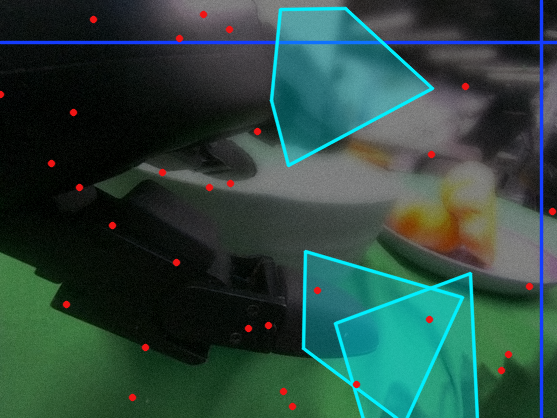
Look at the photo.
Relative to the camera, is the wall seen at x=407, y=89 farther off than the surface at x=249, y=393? Yep
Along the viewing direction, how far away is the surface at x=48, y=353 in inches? 6.3 inches
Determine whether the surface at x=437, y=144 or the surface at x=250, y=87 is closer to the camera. The surface at x=250, y=87
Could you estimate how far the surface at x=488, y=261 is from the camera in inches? 13.2 inches
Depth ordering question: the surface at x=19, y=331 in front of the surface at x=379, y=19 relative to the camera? Yep
